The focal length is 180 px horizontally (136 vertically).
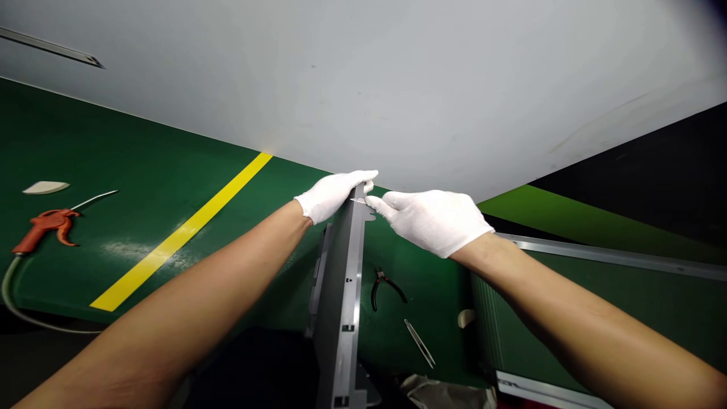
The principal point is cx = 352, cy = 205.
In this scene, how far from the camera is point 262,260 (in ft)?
0.678

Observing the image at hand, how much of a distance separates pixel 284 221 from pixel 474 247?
21.3 cm

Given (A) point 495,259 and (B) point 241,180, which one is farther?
(B) point 241,180

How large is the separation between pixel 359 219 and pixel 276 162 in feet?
2.080

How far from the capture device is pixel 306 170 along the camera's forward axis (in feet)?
2.446

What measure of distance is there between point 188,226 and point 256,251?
492mm

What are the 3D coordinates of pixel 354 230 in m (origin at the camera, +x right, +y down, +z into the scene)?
(0.002, 0.041, 0.226)

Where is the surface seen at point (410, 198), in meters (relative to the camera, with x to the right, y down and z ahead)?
(0.062, -0.010, 0.195)

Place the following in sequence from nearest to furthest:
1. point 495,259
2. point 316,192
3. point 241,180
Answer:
point 495,259 → point 316,192 → point 241,180

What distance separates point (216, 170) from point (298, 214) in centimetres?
58.7

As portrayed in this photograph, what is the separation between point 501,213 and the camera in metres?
1.018

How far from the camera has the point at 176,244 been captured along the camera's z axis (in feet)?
1.637

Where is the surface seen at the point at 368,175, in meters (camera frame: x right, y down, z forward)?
(0.024, -0.061, 0.272)

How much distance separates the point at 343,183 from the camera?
0.822 ft

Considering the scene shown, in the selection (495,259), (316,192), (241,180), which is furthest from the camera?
(241,180)

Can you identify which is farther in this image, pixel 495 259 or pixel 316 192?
pixel 316 192

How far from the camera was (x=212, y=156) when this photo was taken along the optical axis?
25.20 inches

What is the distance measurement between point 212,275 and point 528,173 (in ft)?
2.829

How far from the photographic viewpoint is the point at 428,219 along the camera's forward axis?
186mm

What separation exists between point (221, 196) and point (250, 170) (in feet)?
0.527

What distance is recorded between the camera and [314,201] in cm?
24.1

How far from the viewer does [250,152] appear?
0.711 metres
